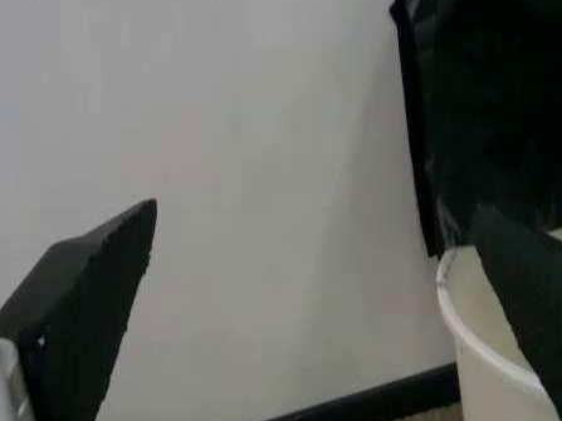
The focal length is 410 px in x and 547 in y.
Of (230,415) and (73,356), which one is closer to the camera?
(73,356)

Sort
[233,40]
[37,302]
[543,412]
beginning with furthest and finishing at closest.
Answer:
[233,40] > [543,412] > [37,302]

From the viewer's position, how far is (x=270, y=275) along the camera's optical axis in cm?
56.7

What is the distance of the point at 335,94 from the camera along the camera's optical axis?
1.682 ft

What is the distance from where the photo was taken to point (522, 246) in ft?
0.323

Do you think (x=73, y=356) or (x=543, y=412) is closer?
(x=73, y=356)

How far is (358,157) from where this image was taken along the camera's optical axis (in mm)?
535

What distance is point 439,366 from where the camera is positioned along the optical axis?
2.044ft

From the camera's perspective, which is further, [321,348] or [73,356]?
[321,348]

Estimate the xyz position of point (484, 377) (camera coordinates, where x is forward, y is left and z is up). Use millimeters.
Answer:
(322, -164, -101)

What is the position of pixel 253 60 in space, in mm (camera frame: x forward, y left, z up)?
(496, 32, 137)

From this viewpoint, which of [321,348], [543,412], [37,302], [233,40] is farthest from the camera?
[321,348]

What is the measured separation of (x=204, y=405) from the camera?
0.611m

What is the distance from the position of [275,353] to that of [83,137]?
34.3cm

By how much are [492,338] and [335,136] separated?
0.255m

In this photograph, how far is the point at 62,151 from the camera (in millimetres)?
506

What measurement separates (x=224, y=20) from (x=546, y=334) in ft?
1.490

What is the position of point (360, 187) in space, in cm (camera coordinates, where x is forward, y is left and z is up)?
(54.4, -10.8, 2.2)

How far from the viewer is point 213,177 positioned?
52.7 cm

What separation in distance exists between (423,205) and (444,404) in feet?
0.860

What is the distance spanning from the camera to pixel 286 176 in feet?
1.749

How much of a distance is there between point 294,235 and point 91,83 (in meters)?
0.294

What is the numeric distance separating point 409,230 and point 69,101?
0.459 m
